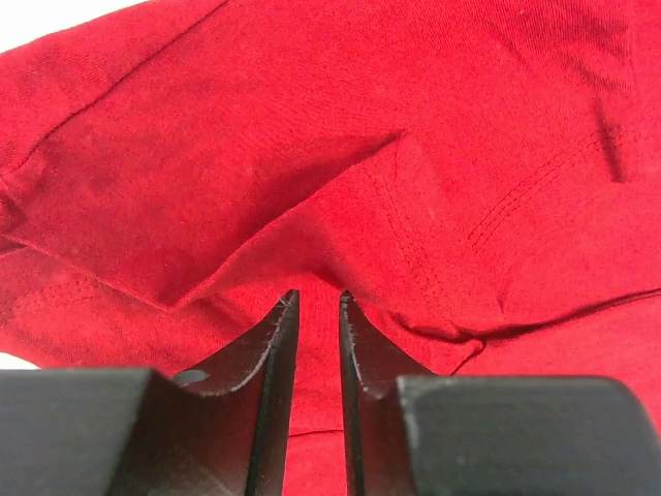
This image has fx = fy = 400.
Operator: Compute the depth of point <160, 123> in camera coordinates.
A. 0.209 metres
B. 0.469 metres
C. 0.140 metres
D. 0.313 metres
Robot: C
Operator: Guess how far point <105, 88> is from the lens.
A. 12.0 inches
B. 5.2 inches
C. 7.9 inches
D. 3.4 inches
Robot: B
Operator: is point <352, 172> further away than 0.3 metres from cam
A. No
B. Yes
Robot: A
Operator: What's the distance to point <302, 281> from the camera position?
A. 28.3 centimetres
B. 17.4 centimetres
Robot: B
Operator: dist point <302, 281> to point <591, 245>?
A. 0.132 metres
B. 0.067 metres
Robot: A
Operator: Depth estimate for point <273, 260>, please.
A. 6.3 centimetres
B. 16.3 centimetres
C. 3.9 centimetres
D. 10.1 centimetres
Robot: B
